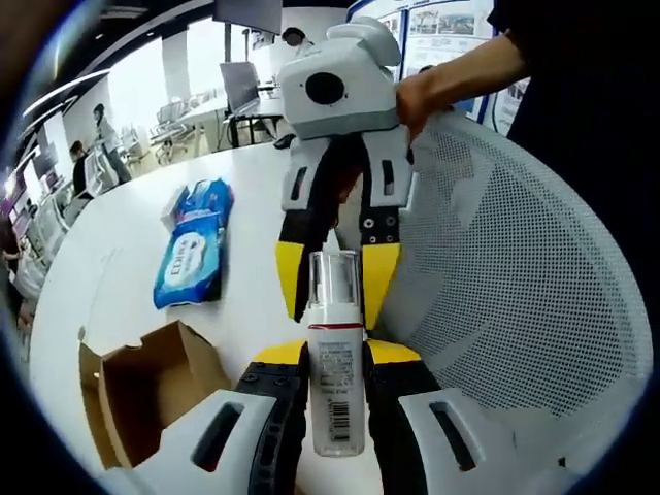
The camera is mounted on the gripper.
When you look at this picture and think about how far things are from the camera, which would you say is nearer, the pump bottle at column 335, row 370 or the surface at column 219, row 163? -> the pump bottle at column 335, row 370
